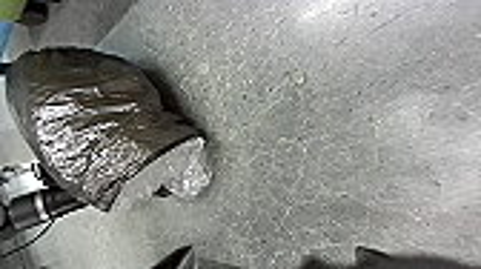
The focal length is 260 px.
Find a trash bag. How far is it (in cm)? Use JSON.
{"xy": [98, 127], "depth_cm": 36.0}
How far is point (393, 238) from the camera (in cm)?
28.8
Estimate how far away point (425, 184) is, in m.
0.257
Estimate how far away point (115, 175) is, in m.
0.364
